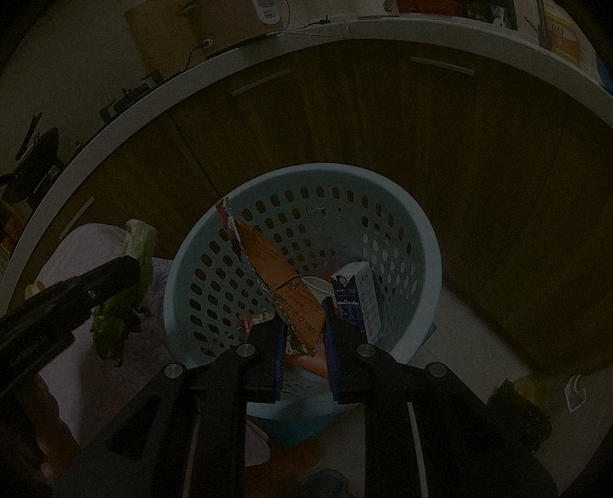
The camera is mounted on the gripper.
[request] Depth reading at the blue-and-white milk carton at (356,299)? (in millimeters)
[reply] 308 mm
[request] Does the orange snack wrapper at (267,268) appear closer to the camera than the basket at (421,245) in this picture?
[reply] yes
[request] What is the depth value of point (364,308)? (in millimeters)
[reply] 311 mm
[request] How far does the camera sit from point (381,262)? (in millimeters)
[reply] 301 mm
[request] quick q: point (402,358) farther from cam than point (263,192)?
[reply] no
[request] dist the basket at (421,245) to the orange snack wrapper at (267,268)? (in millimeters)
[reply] 134 mm
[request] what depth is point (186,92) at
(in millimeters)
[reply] 329 mm
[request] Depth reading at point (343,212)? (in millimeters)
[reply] 301 mm
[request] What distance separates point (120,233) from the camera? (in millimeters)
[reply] 328 mm
